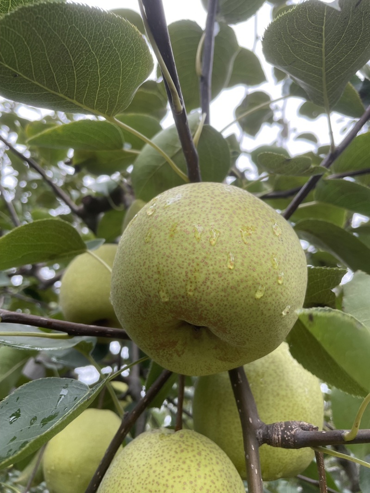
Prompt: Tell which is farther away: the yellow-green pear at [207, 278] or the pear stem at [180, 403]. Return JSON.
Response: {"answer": "pear stem"}

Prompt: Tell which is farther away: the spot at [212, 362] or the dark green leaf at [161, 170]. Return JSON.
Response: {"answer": "dark green leaf at [161, 170]"}

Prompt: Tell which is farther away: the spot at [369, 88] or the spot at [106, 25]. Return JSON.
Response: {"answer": "spot at [369, 88]"}

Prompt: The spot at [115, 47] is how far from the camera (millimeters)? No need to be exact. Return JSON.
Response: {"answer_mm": 235}

